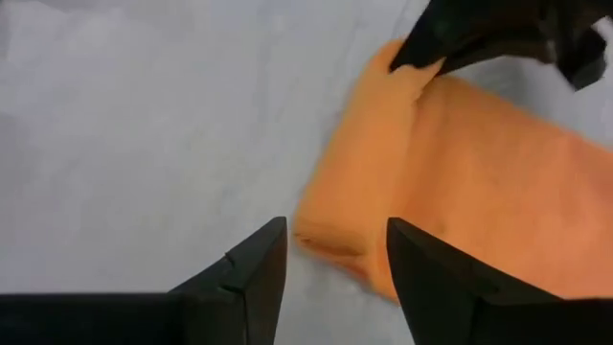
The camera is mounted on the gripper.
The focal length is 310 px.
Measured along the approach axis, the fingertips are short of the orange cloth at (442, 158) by 95 mm.
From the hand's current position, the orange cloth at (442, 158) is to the right.
